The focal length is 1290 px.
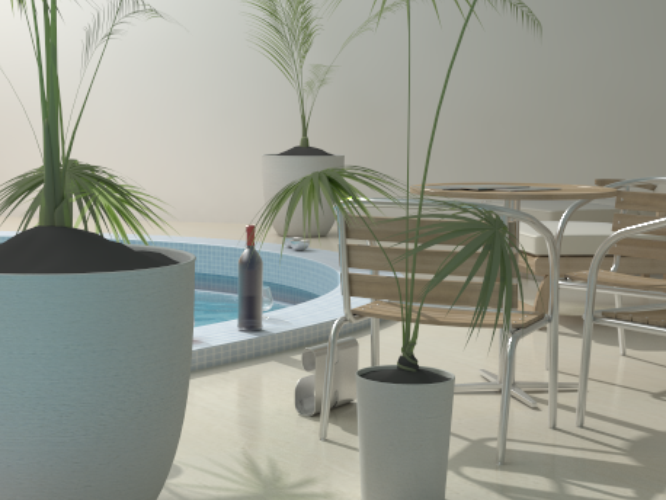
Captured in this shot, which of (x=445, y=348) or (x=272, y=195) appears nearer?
(x=445, y=348)

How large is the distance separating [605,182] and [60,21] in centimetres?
546

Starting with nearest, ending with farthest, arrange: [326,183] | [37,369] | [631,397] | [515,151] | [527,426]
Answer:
[37,369]
[326,183]
[527,426]
[631,397]
[515,151]

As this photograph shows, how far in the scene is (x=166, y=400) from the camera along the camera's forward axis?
9.24ft

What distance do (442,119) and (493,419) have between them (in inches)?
275

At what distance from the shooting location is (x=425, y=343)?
219 inches

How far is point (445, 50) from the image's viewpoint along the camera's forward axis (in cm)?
1093

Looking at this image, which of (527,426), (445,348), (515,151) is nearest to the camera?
(527,426)

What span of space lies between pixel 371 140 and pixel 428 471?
808cm

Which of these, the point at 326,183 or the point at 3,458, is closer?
the point at 3,458

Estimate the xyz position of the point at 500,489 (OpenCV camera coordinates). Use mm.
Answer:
(436, 626, 3428)

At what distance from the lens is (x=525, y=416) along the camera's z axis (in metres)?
4.26

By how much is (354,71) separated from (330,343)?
7414mm

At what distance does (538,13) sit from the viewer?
1076 centimetres

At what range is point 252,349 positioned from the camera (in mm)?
5150

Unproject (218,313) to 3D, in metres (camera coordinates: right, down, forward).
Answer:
(-0.71, 0.39, 7.96)

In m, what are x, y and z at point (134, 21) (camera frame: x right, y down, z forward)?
(-1.77, -2.05, 11.42)

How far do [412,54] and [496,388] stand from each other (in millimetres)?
6724

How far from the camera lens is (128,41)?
11454 mm

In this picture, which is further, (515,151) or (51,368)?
(515,151)

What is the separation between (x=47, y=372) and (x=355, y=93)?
8.67 meters

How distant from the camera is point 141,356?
2726 mm

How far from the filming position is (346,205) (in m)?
3.53
